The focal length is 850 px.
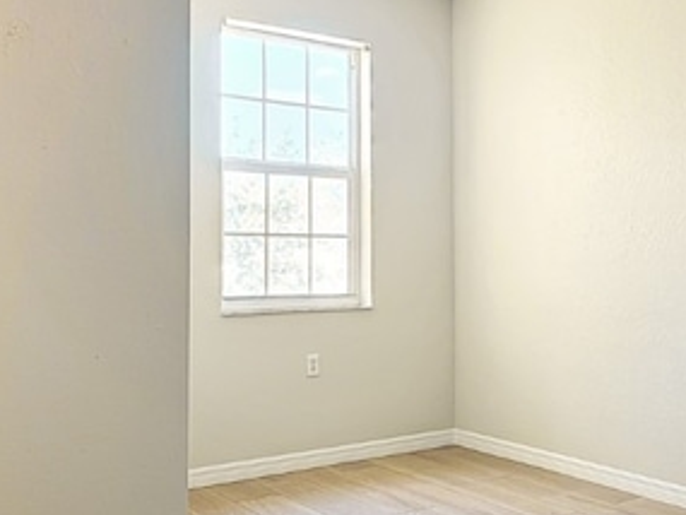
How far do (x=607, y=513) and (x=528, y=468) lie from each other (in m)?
0.87

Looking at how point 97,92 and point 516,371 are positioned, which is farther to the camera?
point 516,371

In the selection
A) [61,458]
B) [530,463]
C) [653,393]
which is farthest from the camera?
[530,463]

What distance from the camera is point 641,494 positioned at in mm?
3754

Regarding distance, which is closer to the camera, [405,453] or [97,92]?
[97,92]

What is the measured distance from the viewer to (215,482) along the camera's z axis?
4.23 meters

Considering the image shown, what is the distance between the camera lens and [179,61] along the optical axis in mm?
2956

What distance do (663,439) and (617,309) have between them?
0.63 metres

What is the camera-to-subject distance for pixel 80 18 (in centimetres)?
280

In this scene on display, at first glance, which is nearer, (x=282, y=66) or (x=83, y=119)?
(x=83, y=119)

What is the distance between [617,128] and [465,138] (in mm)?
1153

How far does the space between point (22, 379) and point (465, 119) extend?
9.81 feet

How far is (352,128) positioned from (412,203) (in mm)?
539

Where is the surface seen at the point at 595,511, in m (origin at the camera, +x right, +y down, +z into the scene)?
(1.08, 1.09, 3.54)

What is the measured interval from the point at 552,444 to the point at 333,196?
1.77 metres

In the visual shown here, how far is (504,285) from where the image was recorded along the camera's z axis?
15.2 feet

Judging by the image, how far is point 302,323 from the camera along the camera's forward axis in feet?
14.8

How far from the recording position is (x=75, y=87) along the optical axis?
2790 millimetres

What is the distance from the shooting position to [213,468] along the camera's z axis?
13.9 ft

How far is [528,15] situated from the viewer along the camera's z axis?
175 inches

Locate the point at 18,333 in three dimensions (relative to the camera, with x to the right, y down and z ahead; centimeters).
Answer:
(-95, 23, 270)

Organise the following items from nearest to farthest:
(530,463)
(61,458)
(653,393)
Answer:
1. (61,458)
2. (653,393)
3. (530,463)

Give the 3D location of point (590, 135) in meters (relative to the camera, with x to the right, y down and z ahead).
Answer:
(1.22, -0.60, 4.06)
